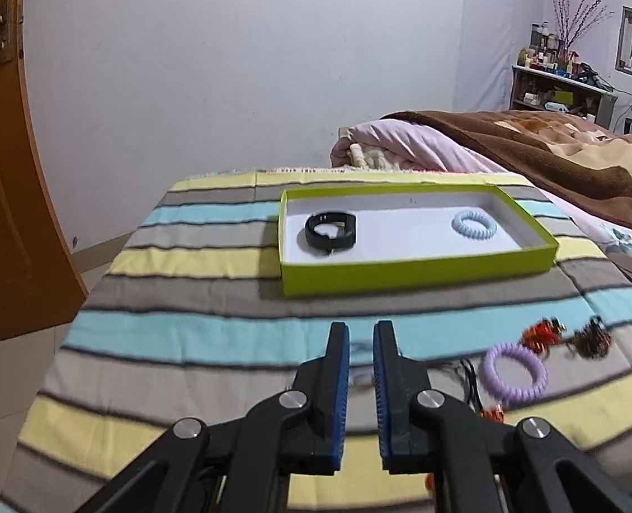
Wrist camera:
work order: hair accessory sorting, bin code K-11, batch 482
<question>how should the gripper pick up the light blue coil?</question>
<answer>pinch it gently by its rim</answer>
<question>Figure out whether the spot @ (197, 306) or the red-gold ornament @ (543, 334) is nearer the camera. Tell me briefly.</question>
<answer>Should be the red-gold ornament.</answer>
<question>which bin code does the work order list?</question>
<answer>the bin code is K-11.</answer>
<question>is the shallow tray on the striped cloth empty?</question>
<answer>no, there are two bands sitting in it.</answer>
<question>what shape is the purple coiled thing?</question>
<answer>it's a round ring.</answer>
